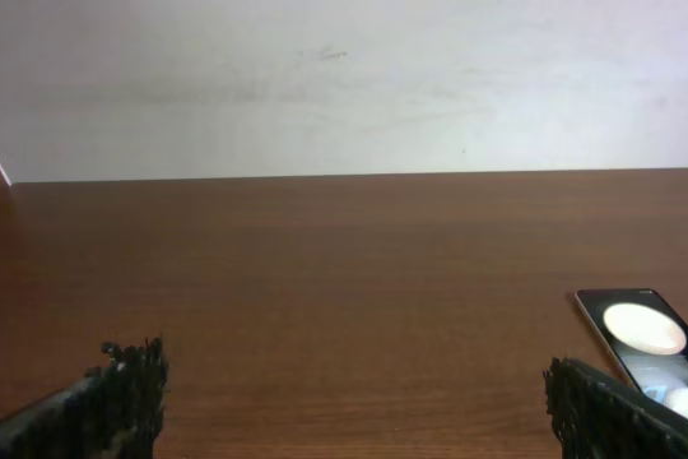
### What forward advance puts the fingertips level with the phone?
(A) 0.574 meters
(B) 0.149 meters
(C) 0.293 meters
(B) 0.149 meters

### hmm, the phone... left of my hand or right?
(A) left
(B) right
(B) right

